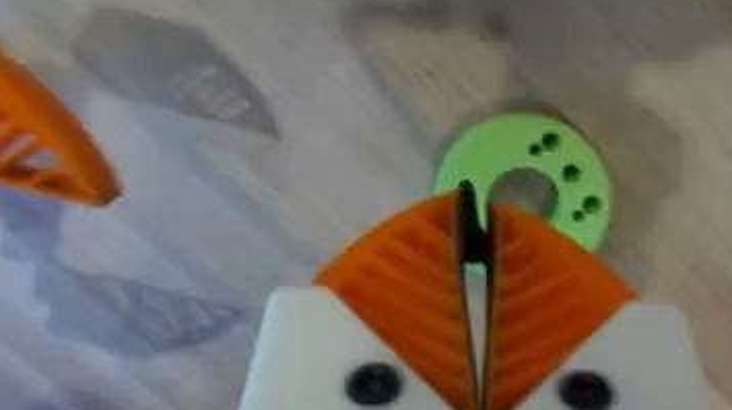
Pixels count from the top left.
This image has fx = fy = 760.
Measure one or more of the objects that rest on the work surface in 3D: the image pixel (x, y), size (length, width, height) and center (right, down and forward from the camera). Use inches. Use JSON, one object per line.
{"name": "green plastic ring", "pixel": [489, 151], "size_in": [3.5, 2.1, 0.8], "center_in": [3.4, -0.7, 14.7]}

